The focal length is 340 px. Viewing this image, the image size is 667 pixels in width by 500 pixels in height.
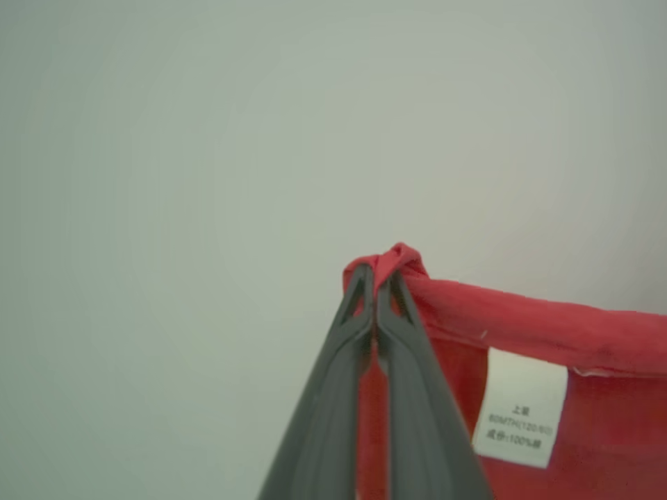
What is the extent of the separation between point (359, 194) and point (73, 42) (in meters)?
0.314

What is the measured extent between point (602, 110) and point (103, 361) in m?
0.579

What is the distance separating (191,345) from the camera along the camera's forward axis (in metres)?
0.345

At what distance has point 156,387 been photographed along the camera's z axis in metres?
0.340

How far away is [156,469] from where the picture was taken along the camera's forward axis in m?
0.348

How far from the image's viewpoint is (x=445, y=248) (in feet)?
1.286

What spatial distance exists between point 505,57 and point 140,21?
0.380m

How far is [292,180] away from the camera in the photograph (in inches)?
14.31

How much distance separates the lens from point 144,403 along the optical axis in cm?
34.0

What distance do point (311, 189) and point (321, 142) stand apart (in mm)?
51

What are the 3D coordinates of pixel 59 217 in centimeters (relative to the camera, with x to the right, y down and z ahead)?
(-25.2, -3.0, 32.7)

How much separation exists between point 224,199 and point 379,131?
0.584ft

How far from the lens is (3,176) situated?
326 mm

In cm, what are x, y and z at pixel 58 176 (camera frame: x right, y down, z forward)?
(-25.7, -6.9, 33.1)

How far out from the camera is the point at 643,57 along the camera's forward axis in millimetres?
328

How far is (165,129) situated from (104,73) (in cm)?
7.7

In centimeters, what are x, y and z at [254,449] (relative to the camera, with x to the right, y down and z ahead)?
(-8.5, 21.6, 37.8)

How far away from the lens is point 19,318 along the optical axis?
321 millimetres
